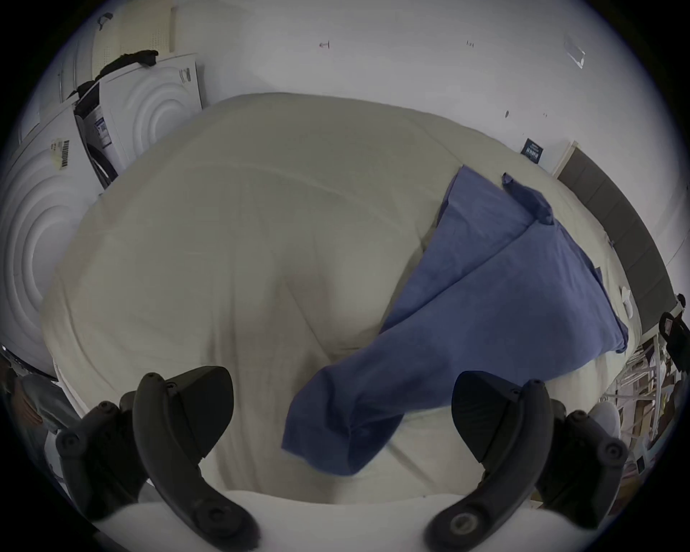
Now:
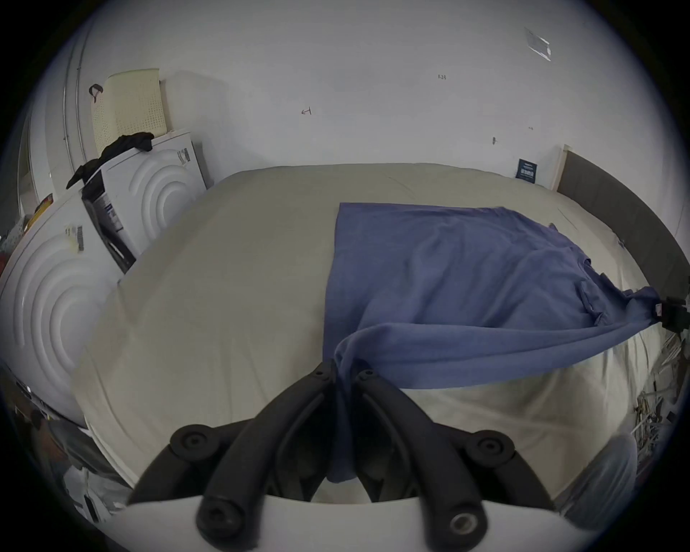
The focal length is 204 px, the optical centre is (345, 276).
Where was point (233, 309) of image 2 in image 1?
[243, 189]
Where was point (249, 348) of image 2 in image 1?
[264, 223]
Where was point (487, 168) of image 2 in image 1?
[494, 137]
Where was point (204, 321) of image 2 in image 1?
[204, 203]
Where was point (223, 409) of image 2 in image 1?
[223, 294]
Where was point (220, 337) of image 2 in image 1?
[224, 215]
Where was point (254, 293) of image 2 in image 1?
[270, 176]
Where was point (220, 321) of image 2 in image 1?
[225, 200]
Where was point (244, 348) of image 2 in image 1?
[257, 223]
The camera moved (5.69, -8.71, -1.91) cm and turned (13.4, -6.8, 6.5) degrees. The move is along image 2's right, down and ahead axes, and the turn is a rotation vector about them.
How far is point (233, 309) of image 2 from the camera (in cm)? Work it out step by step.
In image 1: (243, 189)
Lens distortion: too large to triangulate
Depth by eye ≈ 26.6 cm
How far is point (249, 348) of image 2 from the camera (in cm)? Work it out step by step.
In image 1: (264, 223)
Lens distortion: too large to triangulate
Depth by eye ≈ 22.4 cm
